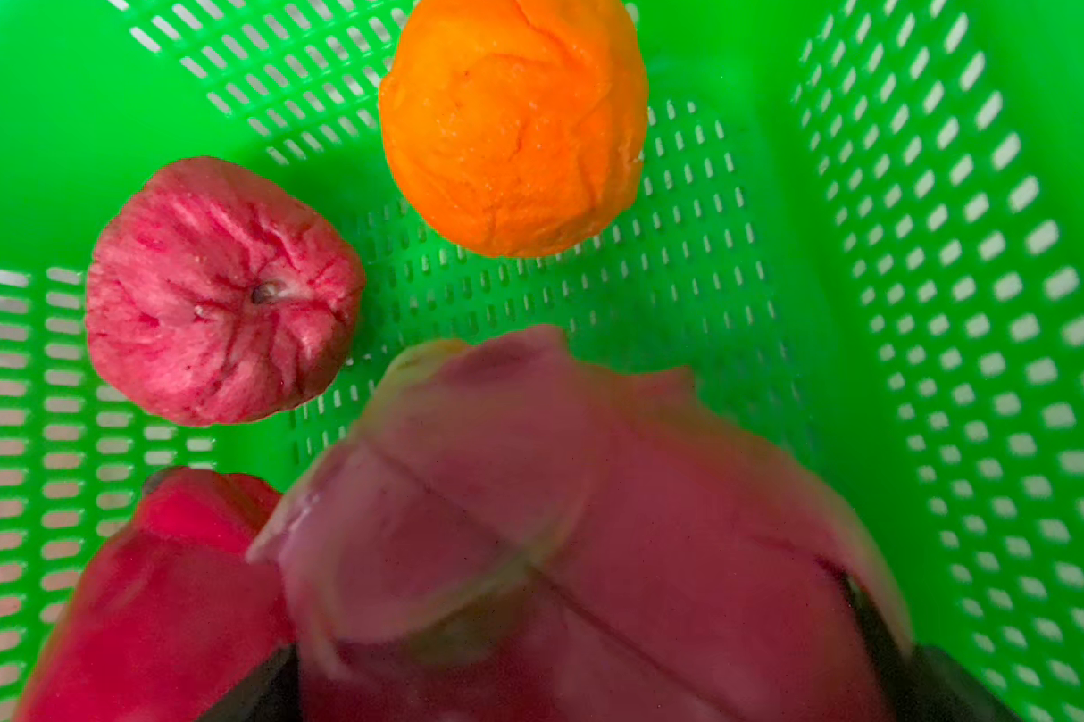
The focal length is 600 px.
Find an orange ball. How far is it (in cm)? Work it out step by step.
Pixel: (512, 100)
Edges: (380, 105), (646, 105)
Apparent size = 646 - 380 = 266 px
Physical size ≈ 6.5 cm
Depth = focal length * physical size / apparent size = 600 * 6.5 / 266 = 14.7 cm
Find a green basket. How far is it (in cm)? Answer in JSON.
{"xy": [958, 252], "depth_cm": 11.9}
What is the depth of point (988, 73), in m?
0.10
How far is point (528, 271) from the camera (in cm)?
20.0
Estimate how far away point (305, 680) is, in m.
0.08
